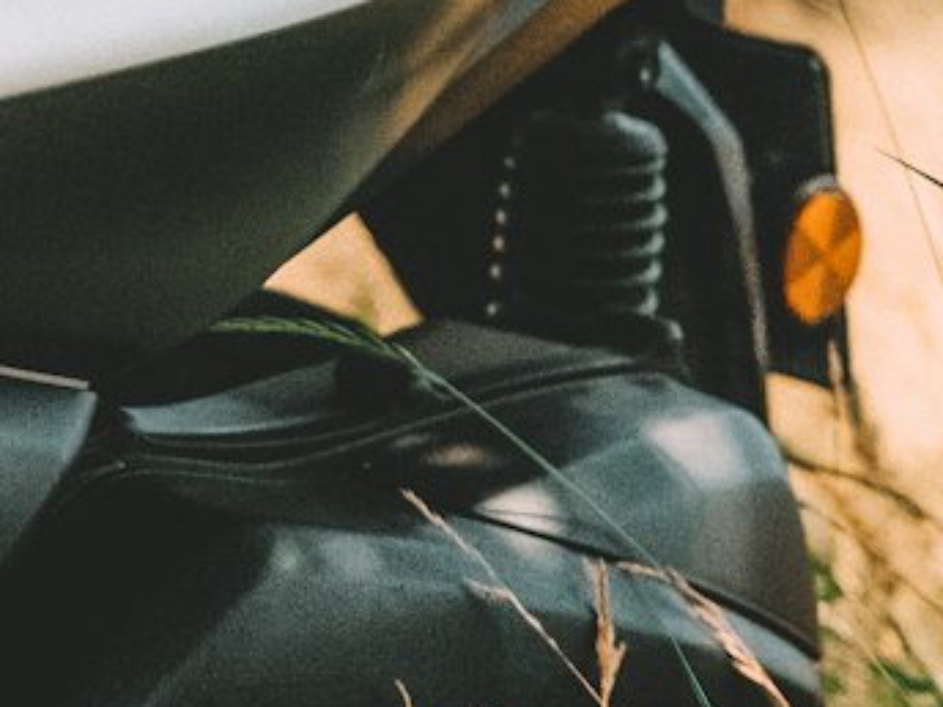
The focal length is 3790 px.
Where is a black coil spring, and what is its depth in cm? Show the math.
Pixel: (579, 226)
Opposite edges: (571, 332), (588, 110)
Span in the image = √((588 − 571)² + (332 − 110)²) = 223 px
True span ≈ 9.5 cm
Distance = focal length × true span ÷ span in the image = 3790 × 9.5 ÷ 223 = 161.5 cm
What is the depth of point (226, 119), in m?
1.340
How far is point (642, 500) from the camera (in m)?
1.445
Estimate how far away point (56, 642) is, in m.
1.323
